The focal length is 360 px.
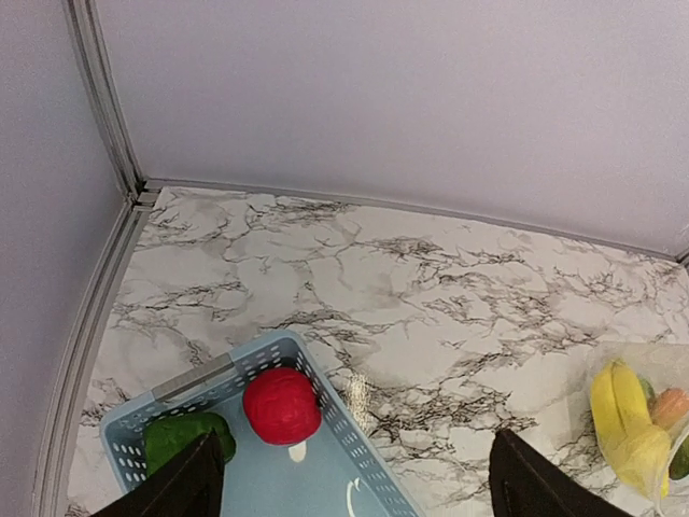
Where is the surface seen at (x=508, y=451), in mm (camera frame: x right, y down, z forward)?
(40, 48, 79)

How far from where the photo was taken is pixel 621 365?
36.0 cm

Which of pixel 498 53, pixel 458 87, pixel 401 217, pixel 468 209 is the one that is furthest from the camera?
pixel 468 209

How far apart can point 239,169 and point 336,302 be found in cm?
26.0

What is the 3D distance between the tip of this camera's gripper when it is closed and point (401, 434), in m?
0.31

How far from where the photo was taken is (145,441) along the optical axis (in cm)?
26.4

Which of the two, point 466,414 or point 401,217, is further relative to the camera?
point 401,217

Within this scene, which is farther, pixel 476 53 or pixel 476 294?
pixel 476 294

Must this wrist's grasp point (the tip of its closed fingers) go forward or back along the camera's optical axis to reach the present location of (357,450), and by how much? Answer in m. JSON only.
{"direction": "forward", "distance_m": 0.213}

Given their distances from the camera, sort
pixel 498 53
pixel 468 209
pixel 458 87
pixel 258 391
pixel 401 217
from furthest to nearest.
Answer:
pixel 468 209, pixel 401 217, pixel 458 87, pixel 498 53, pixel 258 391

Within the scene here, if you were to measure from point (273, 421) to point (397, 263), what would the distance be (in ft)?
0.91

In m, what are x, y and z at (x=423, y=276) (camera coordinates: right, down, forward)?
(0.098, 0.014, 0.487)

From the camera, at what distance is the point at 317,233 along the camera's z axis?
0.50 m

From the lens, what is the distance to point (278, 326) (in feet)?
1.37

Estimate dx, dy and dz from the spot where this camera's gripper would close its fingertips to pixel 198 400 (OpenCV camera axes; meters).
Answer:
(-0.152, 0.080, 0.228)

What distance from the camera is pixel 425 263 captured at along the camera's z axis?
0.50 metres

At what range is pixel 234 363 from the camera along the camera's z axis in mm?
308

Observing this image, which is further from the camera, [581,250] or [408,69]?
[581,250]

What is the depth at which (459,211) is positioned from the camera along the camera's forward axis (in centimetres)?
58.8

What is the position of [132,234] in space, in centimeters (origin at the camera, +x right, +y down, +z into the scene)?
(-32.2, -4.6, 46.9)

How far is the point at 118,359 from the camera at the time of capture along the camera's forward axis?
35.8 cm

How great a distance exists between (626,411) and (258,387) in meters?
0.41

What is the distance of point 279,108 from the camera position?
441 millimetres

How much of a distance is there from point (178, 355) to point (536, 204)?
1.922 feet

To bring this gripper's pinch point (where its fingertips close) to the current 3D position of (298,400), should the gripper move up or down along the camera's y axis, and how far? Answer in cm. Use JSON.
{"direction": "down", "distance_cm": 6.5}

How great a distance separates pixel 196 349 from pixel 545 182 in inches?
21.96

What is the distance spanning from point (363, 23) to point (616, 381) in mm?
515
